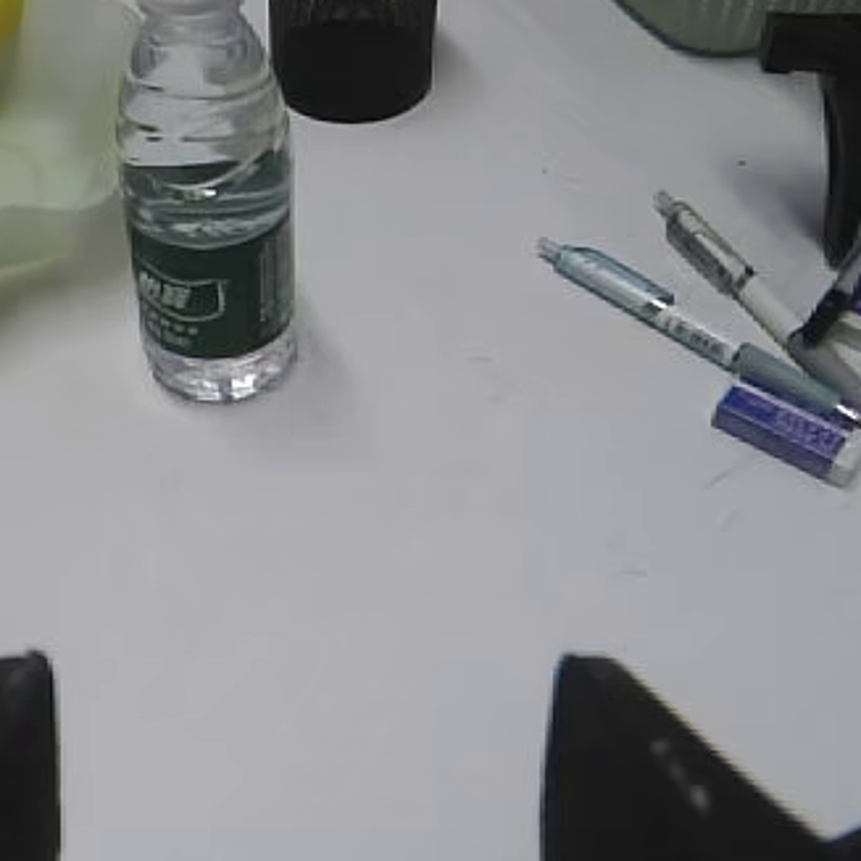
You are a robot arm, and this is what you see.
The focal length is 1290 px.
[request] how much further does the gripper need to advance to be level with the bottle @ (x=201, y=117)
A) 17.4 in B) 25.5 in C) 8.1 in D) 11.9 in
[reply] D
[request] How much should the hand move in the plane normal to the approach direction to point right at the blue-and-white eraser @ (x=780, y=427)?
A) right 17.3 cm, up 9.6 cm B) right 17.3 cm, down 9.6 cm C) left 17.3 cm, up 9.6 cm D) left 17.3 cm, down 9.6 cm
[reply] B
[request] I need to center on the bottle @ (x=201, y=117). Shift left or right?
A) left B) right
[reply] A
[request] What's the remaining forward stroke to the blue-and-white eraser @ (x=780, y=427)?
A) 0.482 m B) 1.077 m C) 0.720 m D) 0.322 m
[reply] D
